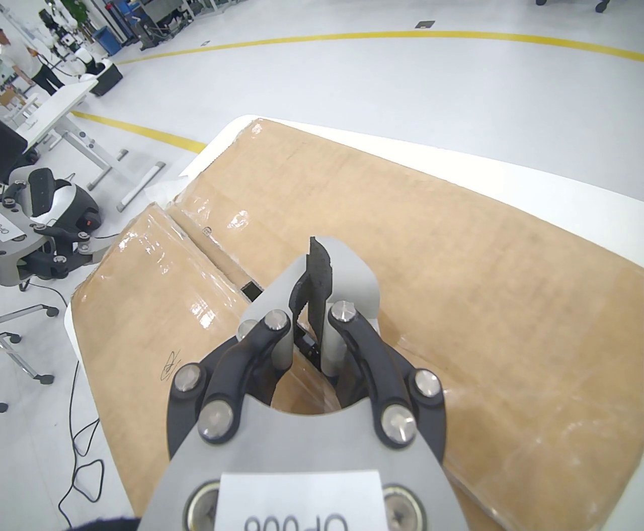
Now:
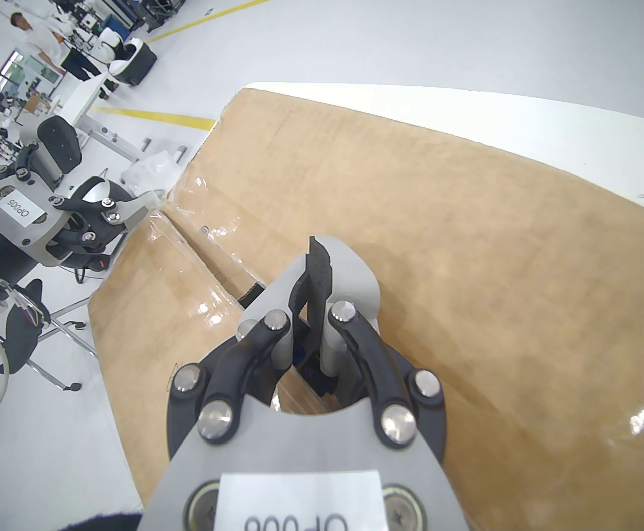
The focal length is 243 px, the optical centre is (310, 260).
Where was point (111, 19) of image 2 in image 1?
[106, 31]
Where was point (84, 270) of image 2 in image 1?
[30, 279]
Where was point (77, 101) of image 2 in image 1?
[57, 104]
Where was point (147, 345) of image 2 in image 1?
[142, 337]
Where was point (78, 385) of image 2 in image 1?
[4, 406]
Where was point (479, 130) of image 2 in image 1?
[446, 180]
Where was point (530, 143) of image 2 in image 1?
[485, 193]
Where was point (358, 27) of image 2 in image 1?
[344, 82]
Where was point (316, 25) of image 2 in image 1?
[307, 74]
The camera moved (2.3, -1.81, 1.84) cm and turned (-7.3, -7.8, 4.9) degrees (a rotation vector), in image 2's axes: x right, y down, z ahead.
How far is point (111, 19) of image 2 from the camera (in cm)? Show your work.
Match in image 1: (106, 31)
Lens distortion: too large to triangulate
Estimated depth ≈ 378.1 cm
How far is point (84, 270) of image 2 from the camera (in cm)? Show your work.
Match in image 1: (30, 279)
Lens distortion: too large to triangulate
Estimated depth ≈ 184.7 cm
